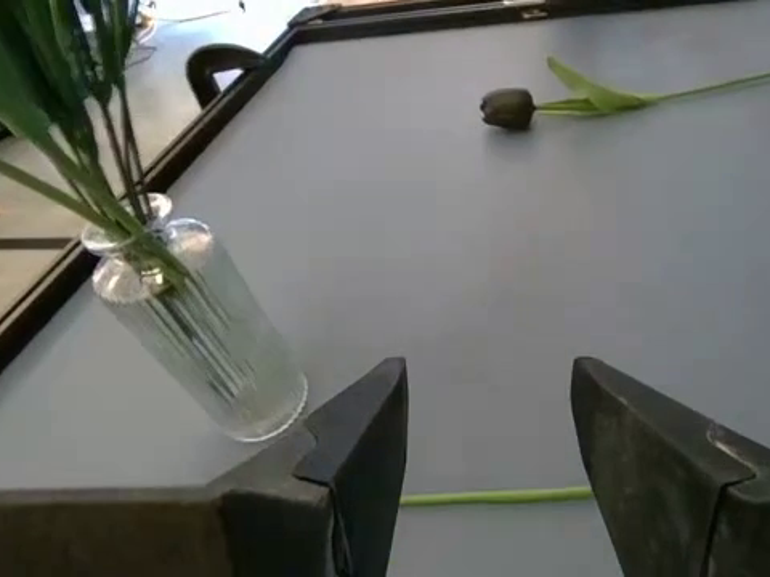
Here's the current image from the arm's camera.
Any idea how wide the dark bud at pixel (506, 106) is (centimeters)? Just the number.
4.5
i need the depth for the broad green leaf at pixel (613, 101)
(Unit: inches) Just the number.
17.2
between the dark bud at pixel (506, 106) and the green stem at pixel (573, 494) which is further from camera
dark bud
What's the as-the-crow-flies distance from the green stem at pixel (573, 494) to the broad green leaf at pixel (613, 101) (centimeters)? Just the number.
33.8
